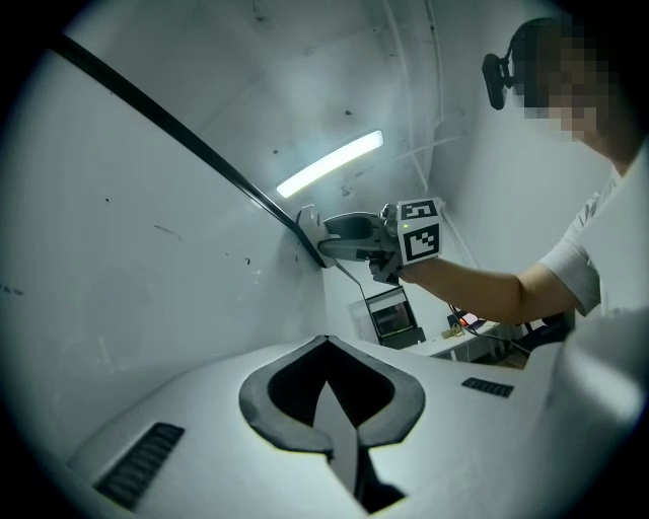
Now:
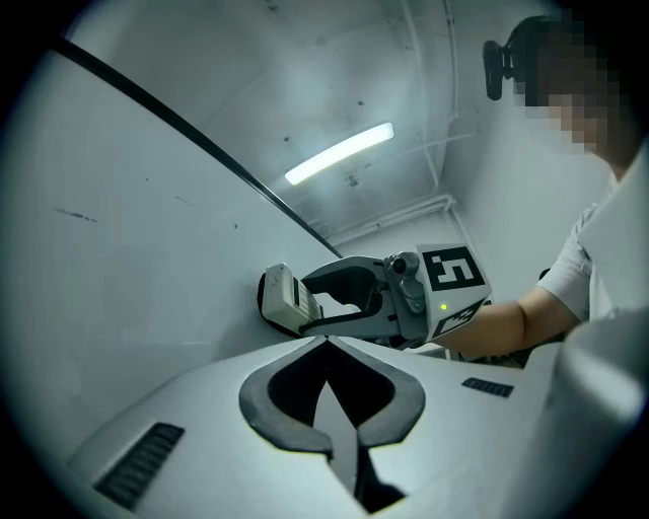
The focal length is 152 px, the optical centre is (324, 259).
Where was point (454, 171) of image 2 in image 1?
[442, 174]
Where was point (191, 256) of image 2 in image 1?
[192, 326]
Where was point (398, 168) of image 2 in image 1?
[387, 175]
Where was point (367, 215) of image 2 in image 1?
hidden
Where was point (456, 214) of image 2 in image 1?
[447, 216]
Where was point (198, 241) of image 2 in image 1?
[198, 297]
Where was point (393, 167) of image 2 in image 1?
[383, 175]
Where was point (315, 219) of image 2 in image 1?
[309, 230]
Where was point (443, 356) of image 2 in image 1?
[449, 358]
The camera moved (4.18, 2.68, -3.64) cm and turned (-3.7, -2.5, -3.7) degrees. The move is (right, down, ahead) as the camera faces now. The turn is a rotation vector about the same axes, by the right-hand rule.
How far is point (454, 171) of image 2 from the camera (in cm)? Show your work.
Match in image 1: (442, 174)
Lens distortion: too large to triangulate
Depth ≈ 206.3 cm
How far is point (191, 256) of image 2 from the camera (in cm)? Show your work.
Match in image 1: (192, 326)
Lens distortion: too large to triangulate
Depth ≈ 9.9 cm
